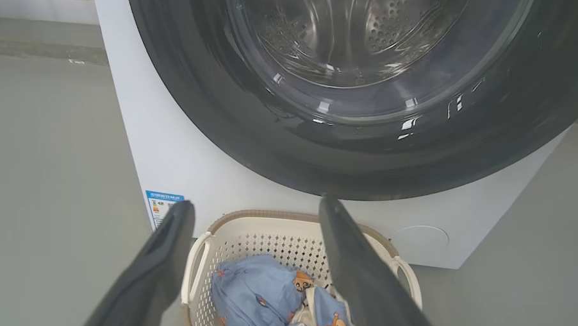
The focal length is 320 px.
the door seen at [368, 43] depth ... 0.400 m.
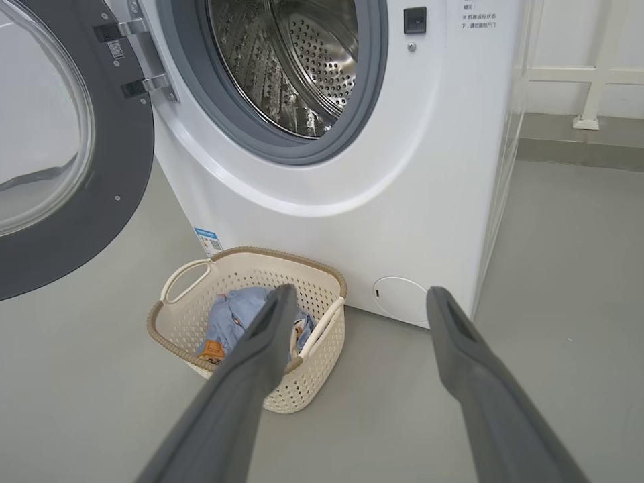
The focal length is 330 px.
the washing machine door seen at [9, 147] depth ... 0.409 m.
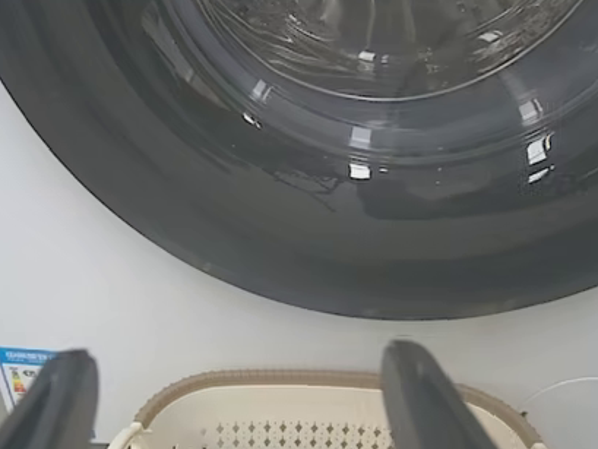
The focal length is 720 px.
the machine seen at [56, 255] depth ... 0.489 m.
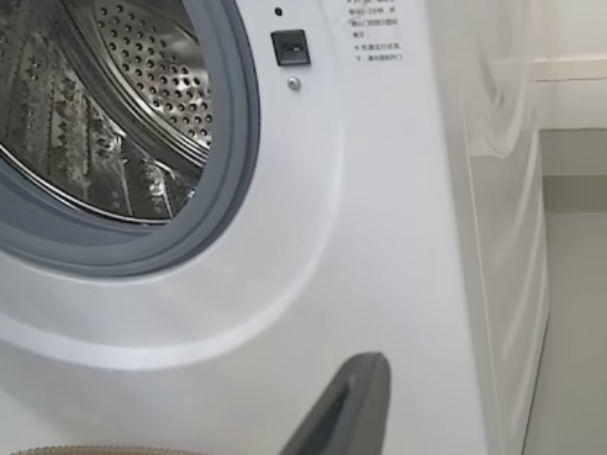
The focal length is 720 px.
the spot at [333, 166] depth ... 0.492 m.
